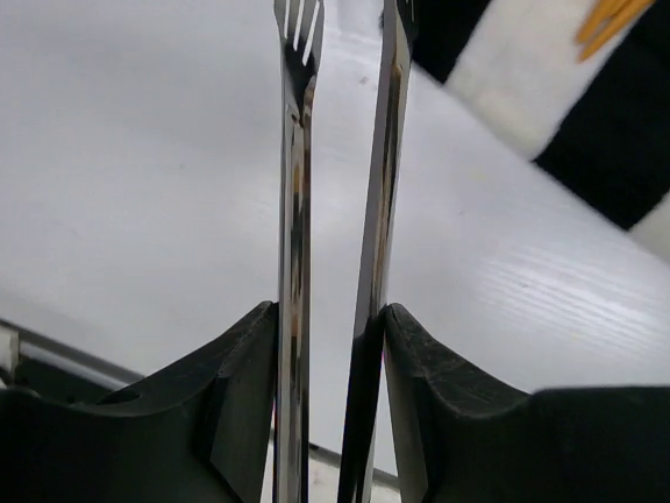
[request] Along the viewing direction, how far away is the point at [147, 262] (inches)?
[reply] 12
[request] what depth is the point at [414, 410] at
Give it in inches.
[reply] 3
[request] Need depth of the point at [598, 197] from the camera. Give it in inches.
[reply] 9
[request] Estimate the extra distance from the camera to the point at [55, 278] compared with the point at [73, 63]. Give it in inches.
[reply] 2
